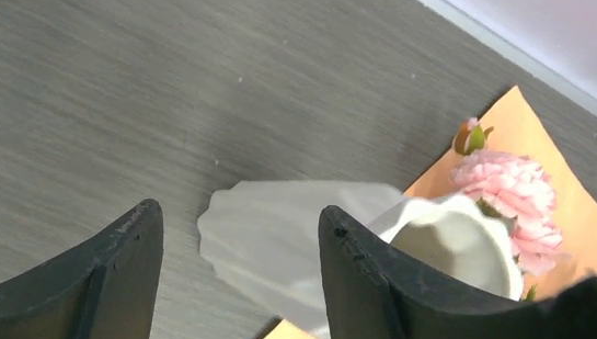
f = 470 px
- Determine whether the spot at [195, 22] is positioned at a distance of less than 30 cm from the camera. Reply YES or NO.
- NO
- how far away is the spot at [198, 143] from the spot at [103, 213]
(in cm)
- Around 9.2 cm, point to point.
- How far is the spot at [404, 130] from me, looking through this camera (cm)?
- Looks like 45.6 cm.
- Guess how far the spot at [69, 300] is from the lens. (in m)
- Its depth is about 0.071 m.
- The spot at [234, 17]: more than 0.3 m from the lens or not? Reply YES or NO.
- YES
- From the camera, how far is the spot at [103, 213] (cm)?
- Depth: 34.5 cm.
